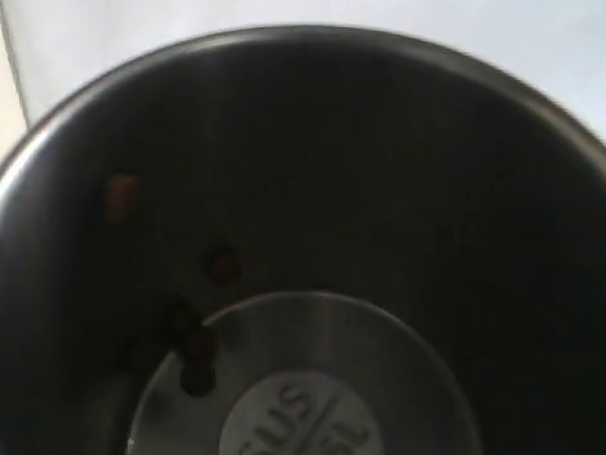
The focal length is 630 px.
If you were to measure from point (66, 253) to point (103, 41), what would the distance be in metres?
0.56

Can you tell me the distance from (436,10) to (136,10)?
28.0cm

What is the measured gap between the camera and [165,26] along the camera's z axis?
0.59 meters

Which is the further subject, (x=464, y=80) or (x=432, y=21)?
(x=432, y=21)

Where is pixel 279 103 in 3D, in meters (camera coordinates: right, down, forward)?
(-0.004, -0.021, 0.107)

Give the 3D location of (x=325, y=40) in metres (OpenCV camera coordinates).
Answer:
(0.004, -0.030, 0.101)

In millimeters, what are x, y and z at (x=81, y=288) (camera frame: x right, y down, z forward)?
(-34, 9, 99)

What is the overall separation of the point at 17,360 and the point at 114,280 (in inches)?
1.10

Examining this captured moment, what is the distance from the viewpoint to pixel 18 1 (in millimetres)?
607

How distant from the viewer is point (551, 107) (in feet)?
0.30

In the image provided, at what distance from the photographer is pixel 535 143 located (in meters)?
0.09

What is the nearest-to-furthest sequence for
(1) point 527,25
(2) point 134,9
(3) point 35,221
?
(3) point 35,221
(1) point 527,25
(2) point 134,9

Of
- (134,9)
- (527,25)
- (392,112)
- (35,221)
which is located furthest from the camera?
(134,9)

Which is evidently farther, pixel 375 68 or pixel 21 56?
pixel 21 56

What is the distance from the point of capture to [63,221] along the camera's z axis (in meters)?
0.09

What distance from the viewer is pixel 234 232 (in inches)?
4.83

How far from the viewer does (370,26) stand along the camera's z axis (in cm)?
56.2

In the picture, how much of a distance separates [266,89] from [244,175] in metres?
0.02

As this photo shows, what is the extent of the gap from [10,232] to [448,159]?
0.221ft

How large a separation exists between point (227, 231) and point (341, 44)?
0.04 metres

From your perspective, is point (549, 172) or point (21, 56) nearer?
point (549, 172)

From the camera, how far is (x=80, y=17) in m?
0.60

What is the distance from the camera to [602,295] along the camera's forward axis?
90 millimetres
